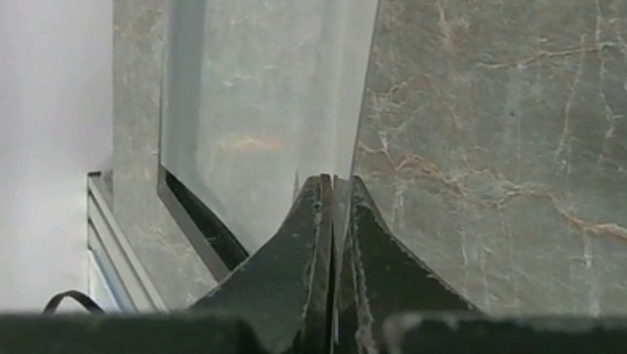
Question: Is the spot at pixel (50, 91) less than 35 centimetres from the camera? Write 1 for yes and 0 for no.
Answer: 0

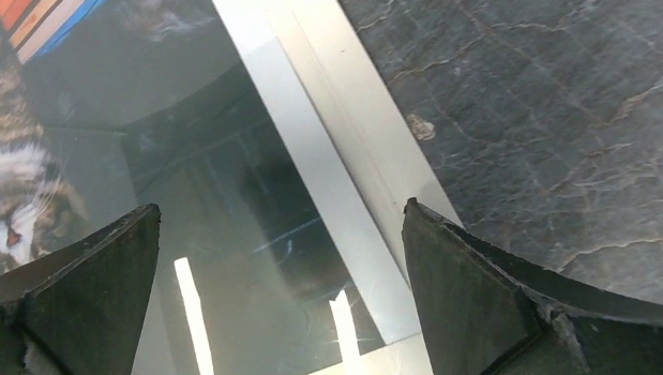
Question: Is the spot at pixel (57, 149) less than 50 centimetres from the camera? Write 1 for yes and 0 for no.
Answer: 1

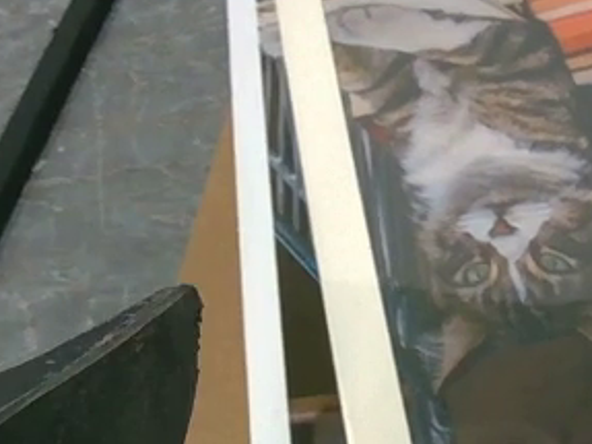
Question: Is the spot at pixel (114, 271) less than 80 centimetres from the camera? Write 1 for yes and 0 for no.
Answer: 1

